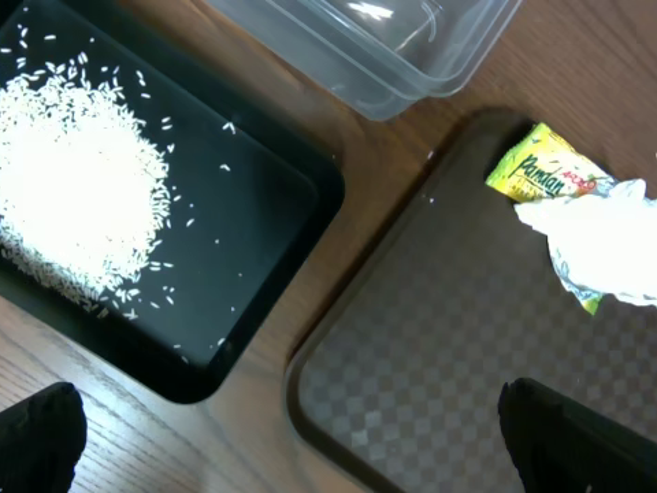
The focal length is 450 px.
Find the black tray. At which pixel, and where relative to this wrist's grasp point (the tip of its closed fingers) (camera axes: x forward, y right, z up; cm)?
(225, 288), offset (21.8, -6.5, 0.4)

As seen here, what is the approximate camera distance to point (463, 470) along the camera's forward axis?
0.35 metres

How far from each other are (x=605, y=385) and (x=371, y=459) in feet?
0.67

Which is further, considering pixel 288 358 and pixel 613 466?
pixel 288 358

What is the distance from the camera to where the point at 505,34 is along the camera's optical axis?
0.38 metres

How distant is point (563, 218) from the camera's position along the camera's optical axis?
1.151ft

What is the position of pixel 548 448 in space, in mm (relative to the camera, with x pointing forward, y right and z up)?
(82, 39, -36)

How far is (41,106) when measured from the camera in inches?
11.34

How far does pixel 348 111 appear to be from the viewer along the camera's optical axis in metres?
0.34

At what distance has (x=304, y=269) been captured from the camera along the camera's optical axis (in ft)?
1.08

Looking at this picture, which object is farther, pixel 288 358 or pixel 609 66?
pixel 609 66

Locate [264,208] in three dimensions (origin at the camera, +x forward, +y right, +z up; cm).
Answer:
(32.2, -4.7, 2.7)

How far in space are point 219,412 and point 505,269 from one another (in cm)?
24.4

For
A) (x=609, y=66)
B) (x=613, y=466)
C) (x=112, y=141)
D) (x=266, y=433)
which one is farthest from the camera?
(x=609, y=66)

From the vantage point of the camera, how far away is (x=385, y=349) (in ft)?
1.10

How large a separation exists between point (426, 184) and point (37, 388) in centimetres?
31.6

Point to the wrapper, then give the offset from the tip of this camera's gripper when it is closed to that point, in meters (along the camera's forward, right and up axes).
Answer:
[539, 165], offset (0.250, 0.166, 0.095)

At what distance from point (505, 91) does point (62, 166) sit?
345 millimetres

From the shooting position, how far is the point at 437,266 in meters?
0.35
